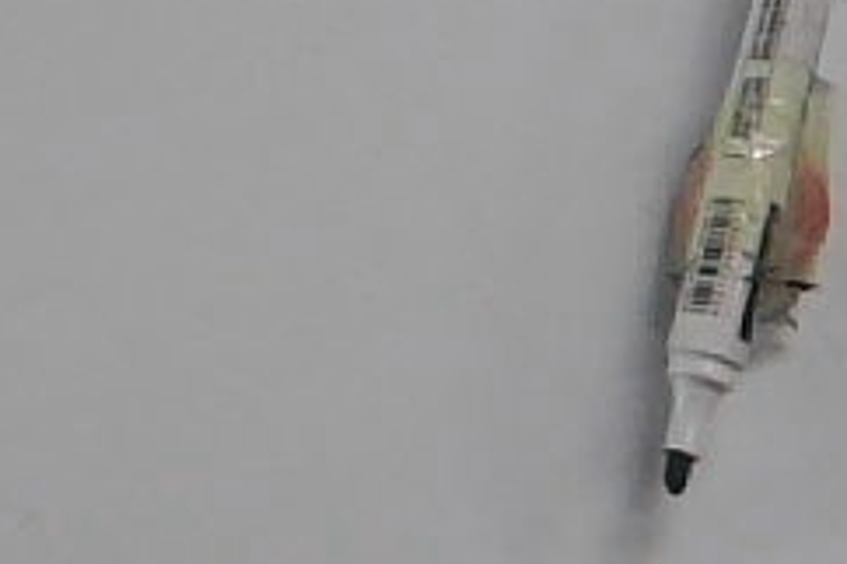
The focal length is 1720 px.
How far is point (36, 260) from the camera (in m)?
0.357
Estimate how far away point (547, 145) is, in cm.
36.2
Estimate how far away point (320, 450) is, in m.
0.344
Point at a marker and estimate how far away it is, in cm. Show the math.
Pixel: (754, 145)
Opposite edges: (704, 149), (795, 176)
Size in pixels = √((795 - 704)² + (176 - 149)²) = 95 px
Physical size ≈ 1.8 cm
Distance = focal length · physical size / size in pixels = 1720 · 1.8 / 95 = 32.6 cm
